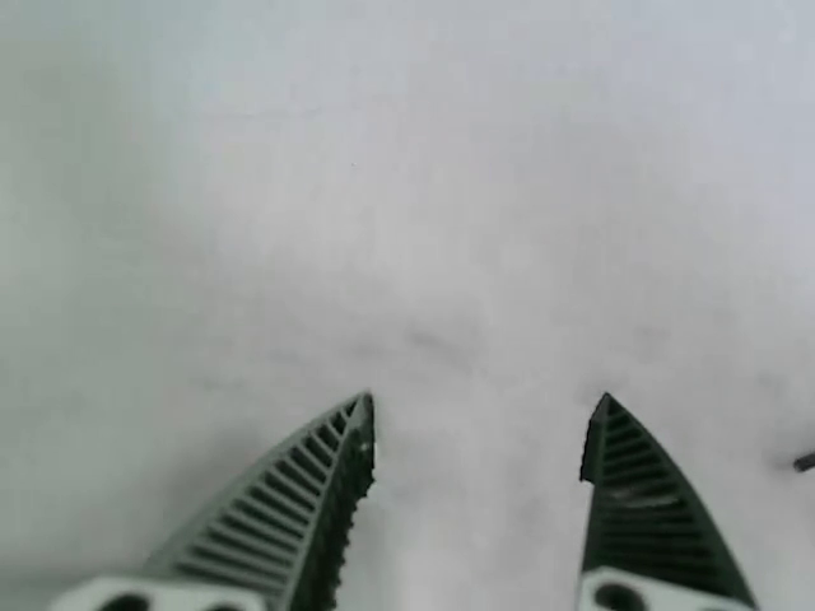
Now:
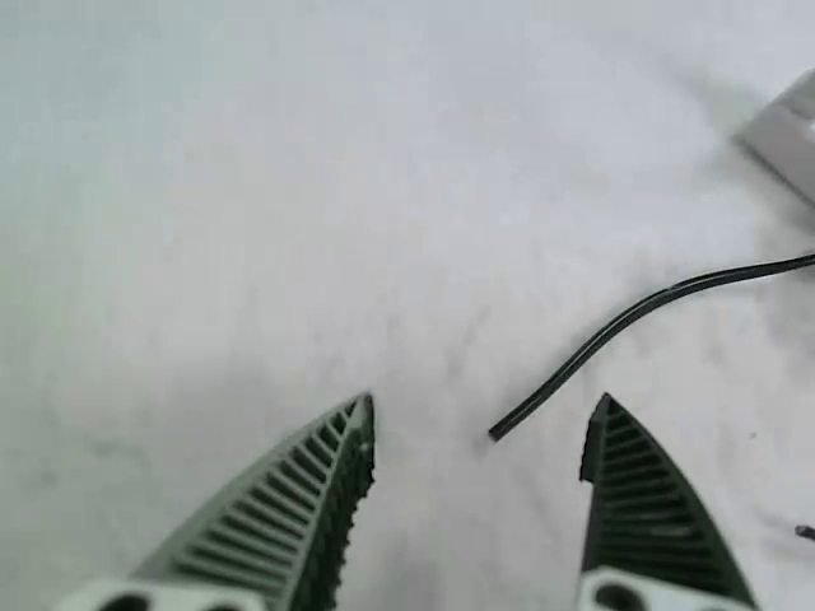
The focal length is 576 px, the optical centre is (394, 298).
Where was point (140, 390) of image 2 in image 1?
[459, 294]
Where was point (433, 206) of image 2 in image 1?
[798, 207]
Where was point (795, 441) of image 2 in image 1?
out of view
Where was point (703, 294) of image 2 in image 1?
out of view
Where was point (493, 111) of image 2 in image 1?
out of view
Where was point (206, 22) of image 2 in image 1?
out of view
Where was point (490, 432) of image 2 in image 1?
[787, 461]
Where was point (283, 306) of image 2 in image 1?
[615, 258]
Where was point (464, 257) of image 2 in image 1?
[811, 273]
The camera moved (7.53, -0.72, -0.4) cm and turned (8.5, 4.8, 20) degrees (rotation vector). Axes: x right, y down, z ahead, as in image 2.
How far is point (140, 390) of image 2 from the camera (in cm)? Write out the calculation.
Match in image 1: (459, 294)
Lens distortion: small
Corrected for the turn = (459, 294) rotated by (-8.5, -4.8, -20) degrees = (421, 364)
Disparity in x = 421 − 140 = 281 px
Pixels from centre = 421 − 394 = 27 px
Depth = (focal length × move right − pixels from centre × move ahead) ÷ disparity = (576 × 7.53 − 27 × (-0.4)) ÷ 281 = (4337.28 − (-10.8)) ÷ 281 = 4348.08 ÷ 281 = 15.5 cm
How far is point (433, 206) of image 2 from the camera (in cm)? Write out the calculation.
Match in image 1: (798, 207)
Lens distortion: small
Corrected for the turn = (798, 207) rotated by (-8.5, -4.8, -20) degrees = (685, 180)
Disparity in x = 685 − 433 = 252 px
Pixels from centre = 685 − 394 = 291 px
Depth = (focal length × move right − pixels from centre × move ahead) ÷ disparity = (576 × 7.53 − 291 × (-0.4)) ÷ 252 = (4337.28 − (-116.4)) ÷ 252 = 4453.68 ÷ 252 = 17.7 cm
